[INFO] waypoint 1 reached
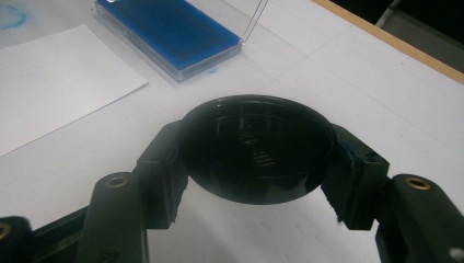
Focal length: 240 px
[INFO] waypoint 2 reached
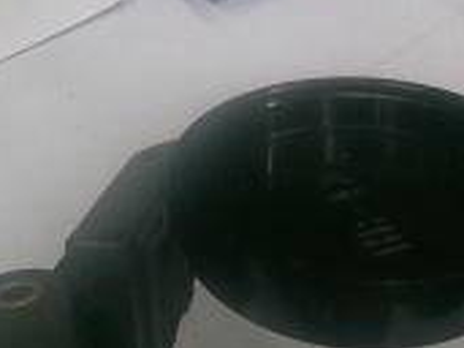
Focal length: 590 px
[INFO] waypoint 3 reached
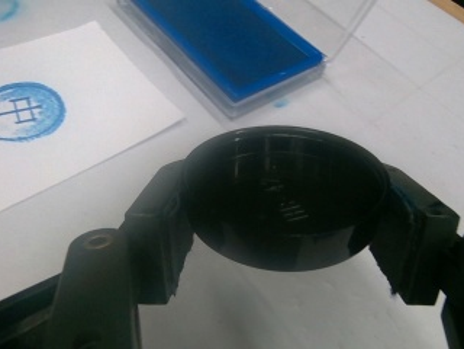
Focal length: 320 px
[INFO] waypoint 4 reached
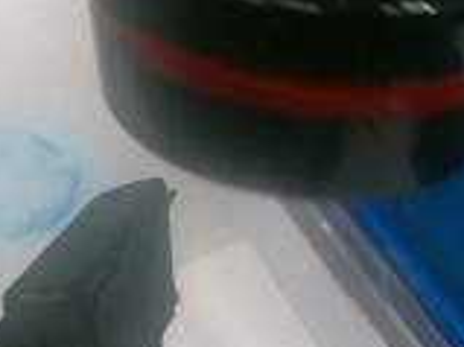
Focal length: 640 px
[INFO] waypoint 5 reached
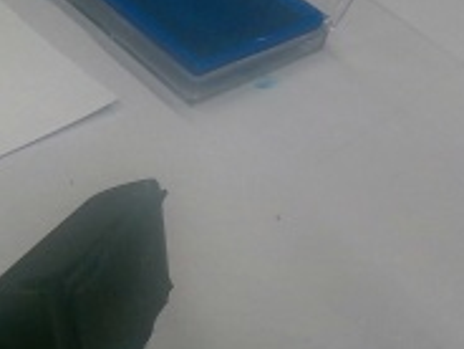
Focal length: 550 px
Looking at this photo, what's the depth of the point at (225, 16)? I'd say 24.4 centimetres.
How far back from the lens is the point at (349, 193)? 20.6 centimetres or so.
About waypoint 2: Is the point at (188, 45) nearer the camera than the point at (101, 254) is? No.
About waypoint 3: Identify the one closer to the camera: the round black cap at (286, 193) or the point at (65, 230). The round black cap at (286, 193) is in front.
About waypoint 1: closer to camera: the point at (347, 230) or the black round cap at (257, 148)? The black round cap at (257, 148) is in front.
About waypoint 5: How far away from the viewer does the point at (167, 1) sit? It's about 24.3 centimetres away.
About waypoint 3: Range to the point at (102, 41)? Somewhere near 21.1 centimetres.
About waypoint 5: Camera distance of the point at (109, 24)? Roughly 23.8 centimetres.
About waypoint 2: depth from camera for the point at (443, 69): It's about 19.7 centimetres away.
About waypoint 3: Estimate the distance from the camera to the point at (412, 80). The depth is 24.4 centimetres.
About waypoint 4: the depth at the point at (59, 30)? 24.9 centimetres.
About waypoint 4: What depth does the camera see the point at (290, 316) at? 17.0 centimetres from the camera.
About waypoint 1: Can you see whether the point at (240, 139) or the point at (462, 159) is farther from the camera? The point at (462, 159), it's more distant.
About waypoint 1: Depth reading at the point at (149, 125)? About 18.2 centimetres.
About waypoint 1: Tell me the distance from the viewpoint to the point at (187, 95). Maybe 20.8 centimetres.
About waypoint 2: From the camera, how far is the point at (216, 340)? 13.9 centimetres from the camera.
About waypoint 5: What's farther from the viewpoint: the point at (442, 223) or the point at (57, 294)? I'd go with the point at (442, 223).
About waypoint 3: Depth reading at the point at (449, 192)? About 18.5 centimetres.
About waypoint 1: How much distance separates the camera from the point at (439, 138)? I'd estimate 24.0 centimetres.
